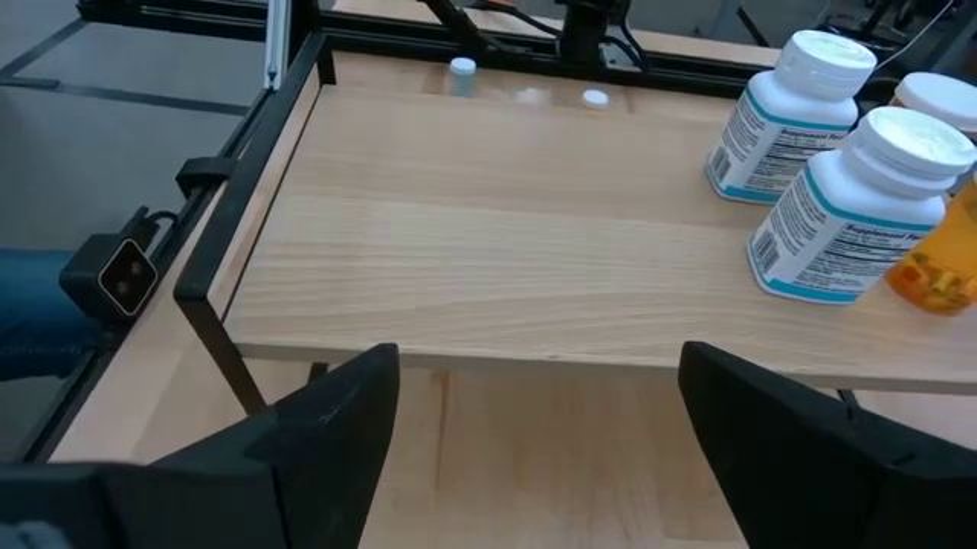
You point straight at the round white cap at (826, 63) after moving 5.5 inches right and 2.7 inches up.
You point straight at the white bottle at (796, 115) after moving 5.4 inches right and 1.8 inches up.
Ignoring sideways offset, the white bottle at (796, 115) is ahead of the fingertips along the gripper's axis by 6.0 inches.
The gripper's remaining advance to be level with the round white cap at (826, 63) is 5.6 inches.
